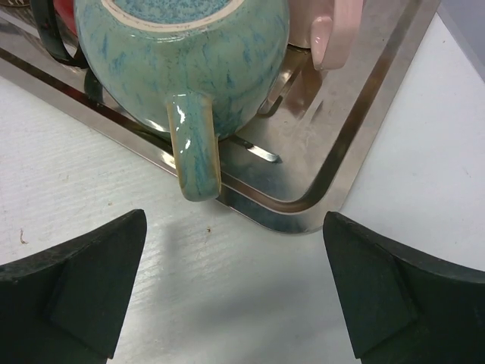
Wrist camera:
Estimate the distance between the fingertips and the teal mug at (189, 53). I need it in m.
0.078 m
